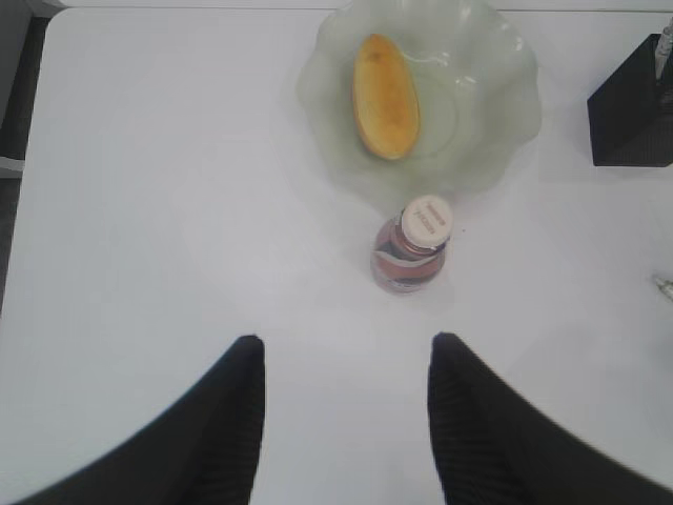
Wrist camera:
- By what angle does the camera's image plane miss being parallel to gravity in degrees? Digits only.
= 78
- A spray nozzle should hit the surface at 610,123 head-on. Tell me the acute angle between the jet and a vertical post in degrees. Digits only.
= 90
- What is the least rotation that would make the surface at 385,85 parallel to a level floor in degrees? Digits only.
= 3
